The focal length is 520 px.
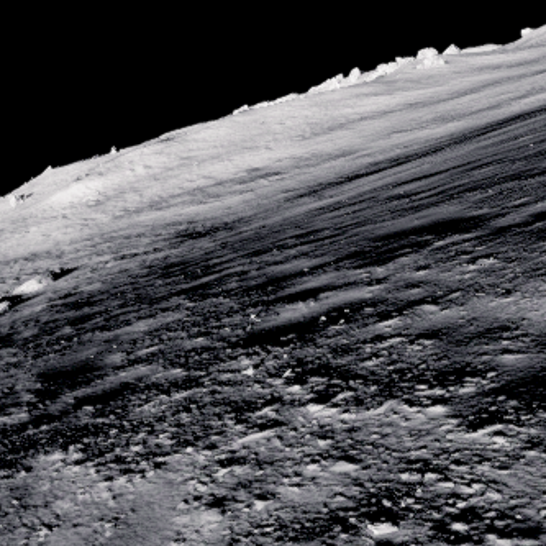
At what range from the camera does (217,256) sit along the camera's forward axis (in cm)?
1170

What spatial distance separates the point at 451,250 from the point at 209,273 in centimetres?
507

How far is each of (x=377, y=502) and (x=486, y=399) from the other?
678mm

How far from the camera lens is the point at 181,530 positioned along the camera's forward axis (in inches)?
79.3

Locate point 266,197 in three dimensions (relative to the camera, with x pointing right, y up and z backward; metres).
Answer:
(-0.56, 5.00, -34.08)

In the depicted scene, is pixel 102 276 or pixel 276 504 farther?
pixel 102 276

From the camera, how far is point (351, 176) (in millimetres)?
29842

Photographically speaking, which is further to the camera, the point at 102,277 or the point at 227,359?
the point at 102,277

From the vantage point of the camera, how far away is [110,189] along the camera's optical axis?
213 ft

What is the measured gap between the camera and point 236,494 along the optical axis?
214 centimetres

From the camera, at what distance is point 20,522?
7.88 feet

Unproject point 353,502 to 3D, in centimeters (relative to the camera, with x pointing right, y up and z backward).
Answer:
(23, -72, -191)

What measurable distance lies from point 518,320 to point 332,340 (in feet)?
3.43

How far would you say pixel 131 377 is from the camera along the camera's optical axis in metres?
4.12

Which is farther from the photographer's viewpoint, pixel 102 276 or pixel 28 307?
pixel 102 276

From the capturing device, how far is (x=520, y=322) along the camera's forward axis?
2877mm

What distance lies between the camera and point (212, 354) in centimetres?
403

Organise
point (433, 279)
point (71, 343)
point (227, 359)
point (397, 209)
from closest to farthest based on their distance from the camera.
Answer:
point (227, 359) < point (433, 279) < point (71, 343) < point (397, 209)

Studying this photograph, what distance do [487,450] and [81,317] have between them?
8414mm

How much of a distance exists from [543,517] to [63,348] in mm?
5904

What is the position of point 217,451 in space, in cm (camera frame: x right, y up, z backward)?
(-27, -78, -250)

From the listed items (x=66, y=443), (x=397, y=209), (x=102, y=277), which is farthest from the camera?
(x=102, y=277)

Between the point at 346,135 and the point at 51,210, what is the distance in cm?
3939
